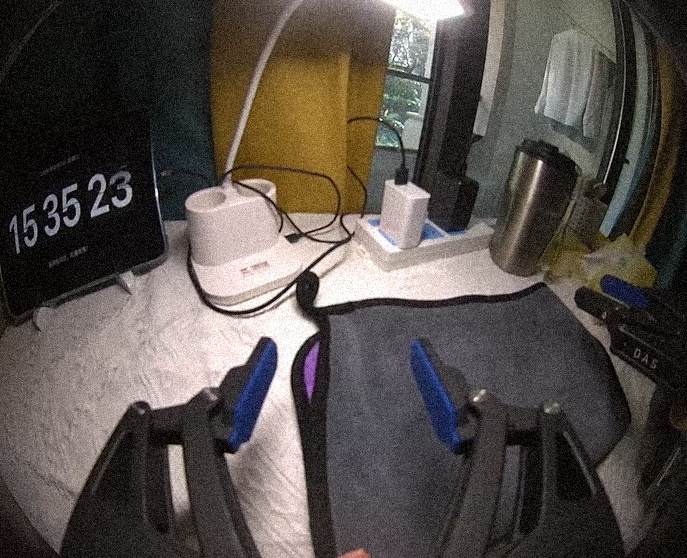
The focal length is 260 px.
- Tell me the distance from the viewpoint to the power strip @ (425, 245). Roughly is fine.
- 27 cm
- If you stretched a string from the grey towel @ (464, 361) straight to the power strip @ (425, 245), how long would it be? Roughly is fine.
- 14 cm
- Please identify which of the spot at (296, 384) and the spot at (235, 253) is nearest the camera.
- the spot at (296, 384)
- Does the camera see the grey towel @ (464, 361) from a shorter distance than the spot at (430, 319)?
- yep
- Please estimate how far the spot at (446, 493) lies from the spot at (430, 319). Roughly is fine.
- 14 cm
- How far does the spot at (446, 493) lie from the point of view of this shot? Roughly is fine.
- 10 cm
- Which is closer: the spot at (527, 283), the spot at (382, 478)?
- the spot at (382, 478)
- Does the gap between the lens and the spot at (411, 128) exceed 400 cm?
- nope
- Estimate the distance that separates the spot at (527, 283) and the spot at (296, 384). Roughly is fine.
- 29 cm
